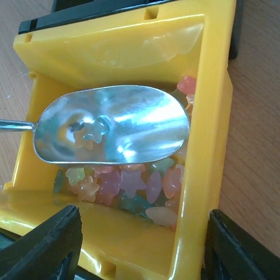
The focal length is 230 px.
left or right for the yellow bin seen at (206, 87)
Answer in JSON.
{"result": "right"}

Which way, up or down in the wrist camera picture, should the jaws move so they point straight at the yellow bin seen at (206, 87)? Answer in JSON.
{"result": "up"}

